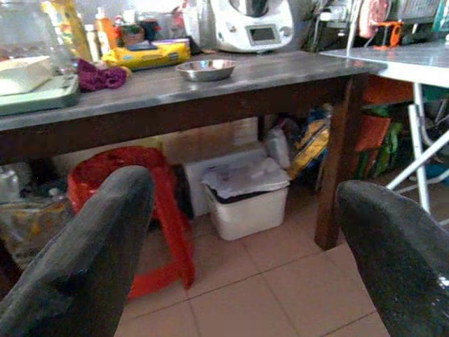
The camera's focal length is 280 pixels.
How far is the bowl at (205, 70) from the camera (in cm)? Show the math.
Actual size ~ 12.8 cm
Opposite edges: (179, 72), (233, 69)
Apparent size = sqrt((233 - 179)**2 + (72 - 69)**2) = 54 px
Distance = focal length * actual size / apparent size = 280 * 12.8 / 54 = 66.4 cm
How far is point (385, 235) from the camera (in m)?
0.073
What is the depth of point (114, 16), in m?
1.069
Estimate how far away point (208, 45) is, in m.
1.191
